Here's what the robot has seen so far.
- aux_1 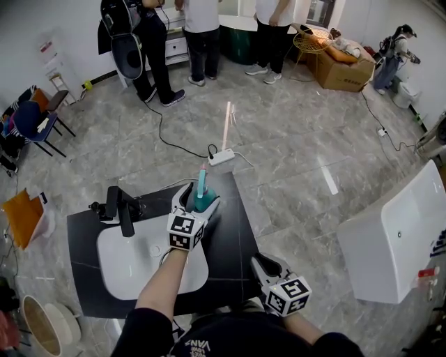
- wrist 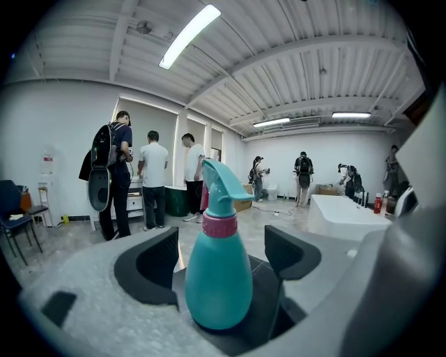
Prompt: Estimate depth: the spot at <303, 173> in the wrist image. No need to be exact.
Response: 8 feet

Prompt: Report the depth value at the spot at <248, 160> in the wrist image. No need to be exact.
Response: 16 feet

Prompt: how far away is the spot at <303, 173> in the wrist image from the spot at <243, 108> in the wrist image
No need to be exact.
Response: 9 feet

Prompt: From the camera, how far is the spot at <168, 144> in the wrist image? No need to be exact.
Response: 8 feet

